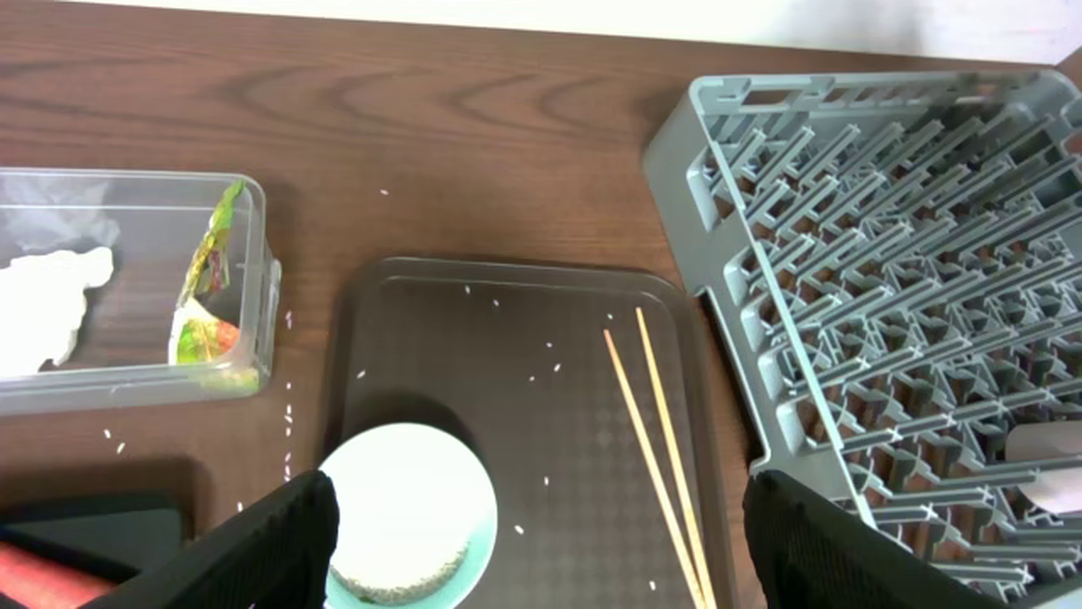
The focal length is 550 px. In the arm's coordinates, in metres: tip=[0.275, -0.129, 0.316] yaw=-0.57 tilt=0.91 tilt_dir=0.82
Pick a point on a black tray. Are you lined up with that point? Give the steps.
Black tray: at (448, 349)
Going straight down, the gripper lands at: (436, 541)
Gap right in the image ≈ -0.002 m
Gap up in the image ≈ 0.140 m
Image right, in the arm's axes = (cos(yaw), sin(yaw)) = (cos(-0.57), sin(-0.57)) = (0.842, -0.540)
Image up, in the arm's axes = (-sin(yaw), cos(yaw)) = (0.540, 0.842)
Move = gap right × image right + gap up × image up = -0.002 × (0.842, -0.540) + 0.140 × (0.540, 0.842) = (0.074, 0.119) m
Goal = tip + move = (0.275, -0.129) + (0.074, 0.119) = (0.349, -0.010) m
Distance to move = √(0.074² + 0.119²) = 0.140 m
Lined up (within 0.02 m)? 0.140 ≥ 0.02, so no
